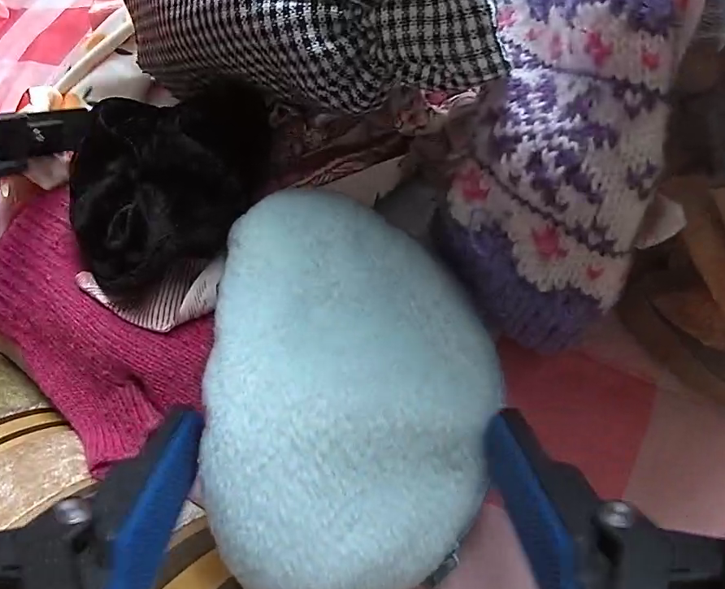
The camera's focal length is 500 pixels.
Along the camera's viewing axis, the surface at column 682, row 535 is 7.0 centimeters out.
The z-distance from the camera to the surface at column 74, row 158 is 16.2 centimeters.
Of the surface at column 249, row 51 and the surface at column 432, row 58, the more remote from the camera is the surface at column 249, row 51.
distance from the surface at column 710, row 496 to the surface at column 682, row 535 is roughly 7.8 centimeters
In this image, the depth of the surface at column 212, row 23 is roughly 12.6 centimeters.
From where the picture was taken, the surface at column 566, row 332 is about 12.3 centimeters away.
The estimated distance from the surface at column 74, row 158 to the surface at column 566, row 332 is 17.8 centimeters.
